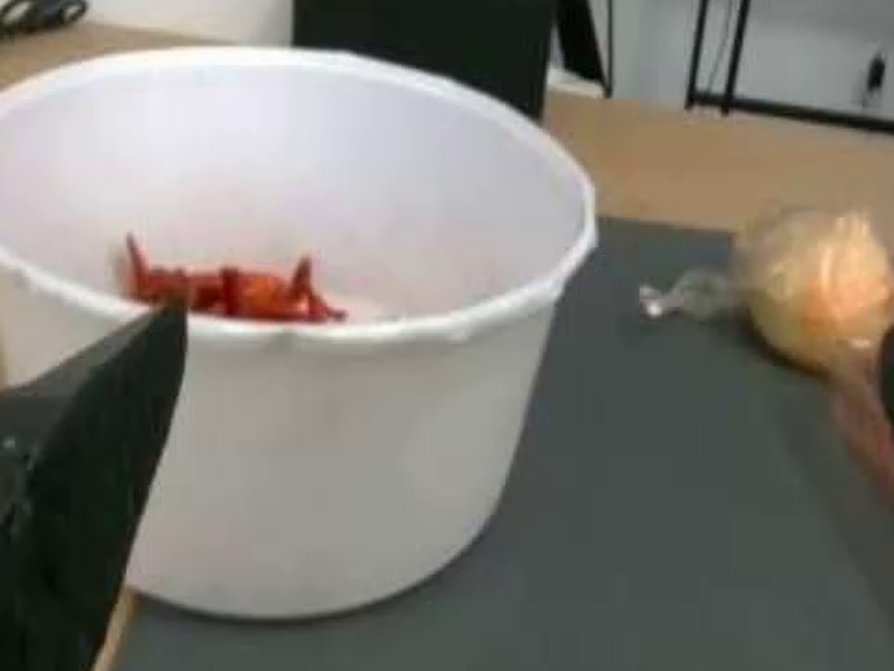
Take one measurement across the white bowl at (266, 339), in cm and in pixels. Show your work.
Physical size: about 21.9 cm
Edges: (266, 51), (266, 616)
Size in pixels = 616 - 51 = 565 px
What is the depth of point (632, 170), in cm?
67.8
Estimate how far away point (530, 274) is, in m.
0.367
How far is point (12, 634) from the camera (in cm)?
8.4
